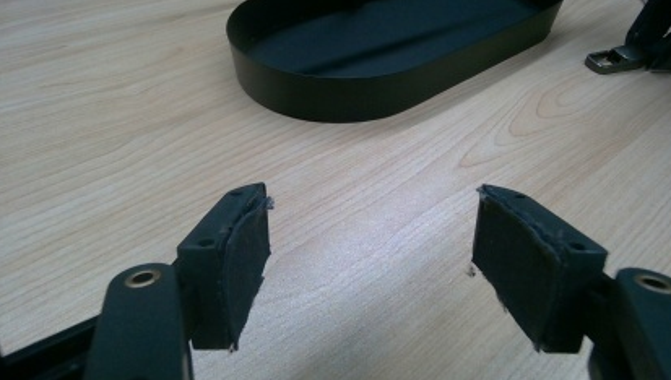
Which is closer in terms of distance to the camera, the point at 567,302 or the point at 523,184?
the point at 567,302

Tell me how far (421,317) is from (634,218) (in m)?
0.12

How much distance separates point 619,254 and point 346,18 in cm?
26.4

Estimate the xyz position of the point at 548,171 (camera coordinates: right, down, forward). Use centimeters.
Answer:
(11.5, -1.0, 18.9)

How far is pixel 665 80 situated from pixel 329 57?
243 mm

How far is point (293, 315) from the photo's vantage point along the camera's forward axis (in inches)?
5.36

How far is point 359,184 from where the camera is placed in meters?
0.18

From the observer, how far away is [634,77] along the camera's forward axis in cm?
25.2

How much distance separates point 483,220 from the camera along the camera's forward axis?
0.310ft

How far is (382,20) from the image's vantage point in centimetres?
30.8

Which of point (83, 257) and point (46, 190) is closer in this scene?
point (83, 257)

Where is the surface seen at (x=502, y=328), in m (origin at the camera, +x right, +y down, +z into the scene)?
(0.064, 0.053, 0.133)

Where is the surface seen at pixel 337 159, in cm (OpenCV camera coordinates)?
(0.1, -1.7, 19.5)

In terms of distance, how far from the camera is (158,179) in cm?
18.3

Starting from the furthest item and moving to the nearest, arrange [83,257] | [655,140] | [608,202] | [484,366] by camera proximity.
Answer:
[655,140], [608,202], [83,257], [484,366]

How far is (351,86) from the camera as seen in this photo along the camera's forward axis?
0.648 ft

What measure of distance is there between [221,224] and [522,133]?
195mm

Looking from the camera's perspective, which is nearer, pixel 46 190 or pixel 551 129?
pixel 46 190

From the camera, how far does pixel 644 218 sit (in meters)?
0.17

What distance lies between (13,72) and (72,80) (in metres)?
0.05

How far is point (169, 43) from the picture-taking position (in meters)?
0.28

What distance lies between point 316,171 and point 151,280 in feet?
0.41

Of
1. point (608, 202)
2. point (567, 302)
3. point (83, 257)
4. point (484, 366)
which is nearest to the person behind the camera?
point (567, 302)
